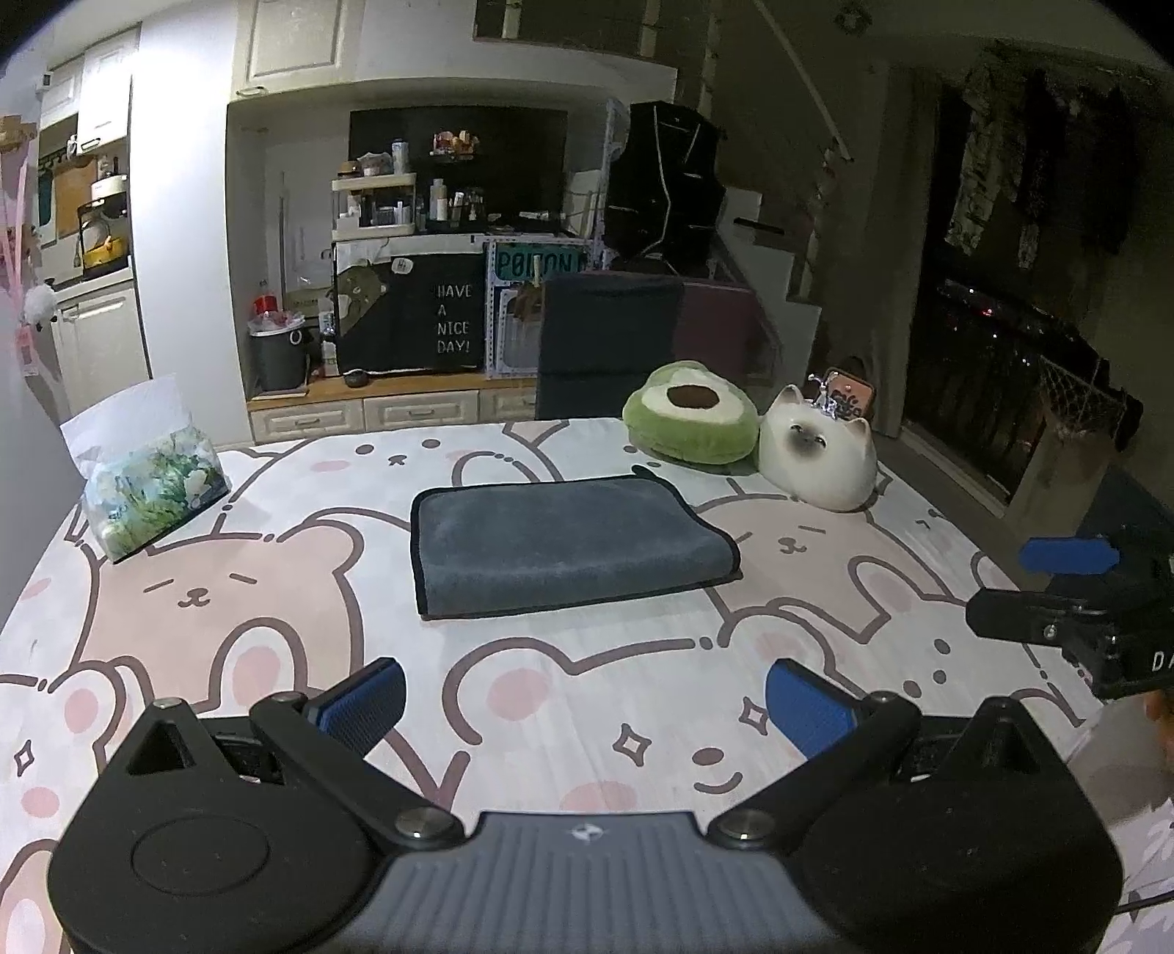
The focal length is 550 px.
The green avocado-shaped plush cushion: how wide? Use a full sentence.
Measured across, the green avocado-shaped plush cushion comes to 169 mm.

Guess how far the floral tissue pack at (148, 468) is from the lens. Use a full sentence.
The photo places the floral tissue pack at (148, 468) at a depth of 463 mm.

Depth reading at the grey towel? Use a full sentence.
From the lens, the grey towel is about 508 mm away.

